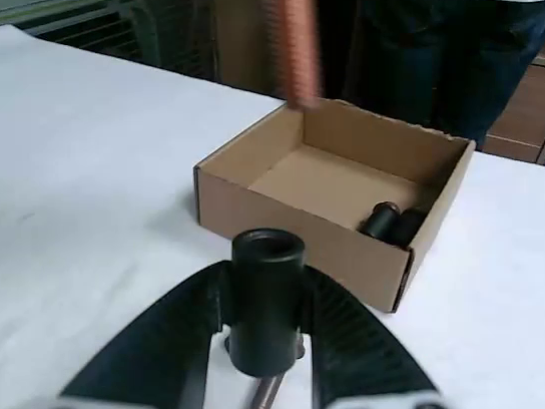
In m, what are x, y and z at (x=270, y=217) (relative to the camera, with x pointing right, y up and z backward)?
(-0.001, -0.008, -0.287)

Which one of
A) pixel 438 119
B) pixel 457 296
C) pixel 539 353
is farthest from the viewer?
pixel 438 119

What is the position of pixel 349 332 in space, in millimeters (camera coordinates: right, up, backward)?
(18, -29, -103)

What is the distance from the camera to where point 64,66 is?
0.58m

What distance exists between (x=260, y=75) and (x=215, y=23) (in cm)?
27.3

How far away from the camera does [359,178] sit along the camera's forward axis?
15.34 inches

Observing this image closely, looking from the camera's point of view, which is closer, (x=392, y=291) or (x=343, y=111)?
(x=392, y=291)

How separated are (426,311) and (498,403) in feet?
0.21

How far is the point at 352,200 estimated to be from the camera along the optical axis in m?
0.36

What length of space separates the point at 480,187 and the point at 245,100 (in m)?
0.27

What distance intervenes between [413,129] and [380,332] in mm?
292

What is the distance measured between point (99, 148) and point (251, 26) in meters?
1.01

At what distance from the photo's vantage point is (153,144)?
1.406ft

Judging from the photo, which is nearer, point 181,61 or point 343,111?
point 343,111

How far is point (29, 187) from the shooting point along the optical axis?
364mm

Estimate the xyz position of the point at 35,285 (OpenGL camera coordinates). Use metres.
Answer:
(-0.146, -0.050, -0.282)

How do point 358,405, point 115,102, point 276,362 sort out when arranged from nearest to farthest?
point 358,405 < point 276,362 < point 115,102

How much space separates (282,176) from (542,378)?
0.23m

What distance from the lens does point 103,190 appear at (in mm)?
366

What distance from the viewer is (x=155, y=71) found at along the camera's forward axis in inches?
22.67

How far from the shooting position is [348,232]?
25.8 cm

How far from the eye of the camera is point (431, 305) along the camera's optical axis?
28.1cm

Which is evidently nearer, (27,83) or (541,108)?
(27,83)
